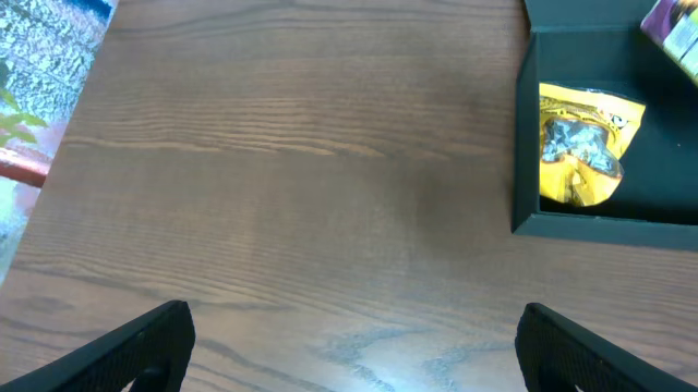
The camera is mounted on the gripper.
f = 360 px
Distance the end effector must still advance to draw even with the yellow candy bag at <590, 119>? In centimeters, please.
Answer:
25.5
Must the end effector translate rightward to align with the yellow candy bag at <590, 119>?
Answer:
yes
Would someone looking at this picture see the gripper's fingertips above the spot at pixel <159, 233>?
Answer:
no
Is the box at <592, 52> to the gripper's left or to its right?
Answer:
right
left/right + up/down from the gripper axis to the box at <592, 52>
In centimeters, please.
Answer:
right: 23.3; up: 4.8
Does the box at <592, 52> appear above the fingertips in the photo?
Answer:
yes
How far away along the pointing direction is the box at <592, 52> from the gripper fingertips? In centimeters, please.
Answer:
29.6
